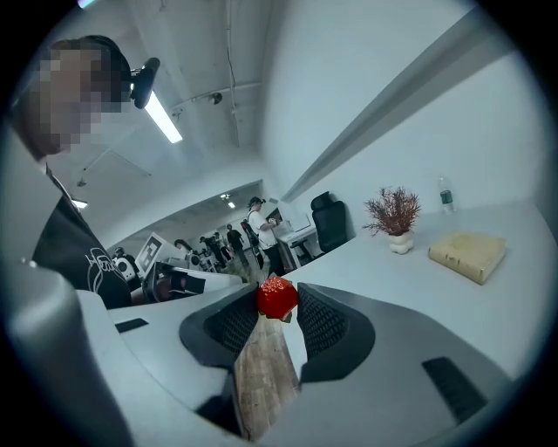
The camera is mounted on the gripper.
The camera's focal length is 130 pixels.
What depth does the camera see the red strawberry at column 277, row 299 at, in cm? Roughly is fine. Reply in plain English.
The red strawberry at column 277, row 299 has a depth from the camera of 10 cm.
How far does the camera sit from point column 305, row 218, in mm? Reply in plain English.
The z-distance from the camera to point column 305, row 218 is 2307 mm.
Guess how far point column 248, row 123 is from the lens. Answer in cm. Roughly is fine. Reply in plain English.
Point column 248, row 123 has a depth from the camera of 226 cm.
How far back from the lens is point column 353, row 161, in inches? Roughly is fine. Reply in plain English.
In this image, the depth of point column 353, row 161 is roughly 39 in.
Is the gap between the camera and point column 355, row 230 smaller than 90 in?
yes
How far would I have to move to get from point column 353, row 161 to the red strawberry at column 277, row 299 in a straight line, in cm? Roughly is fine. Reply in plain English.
The real-world distance between point column 353, row 161 and the red strawberry at column 277, row 299 is approximately 124 cm.
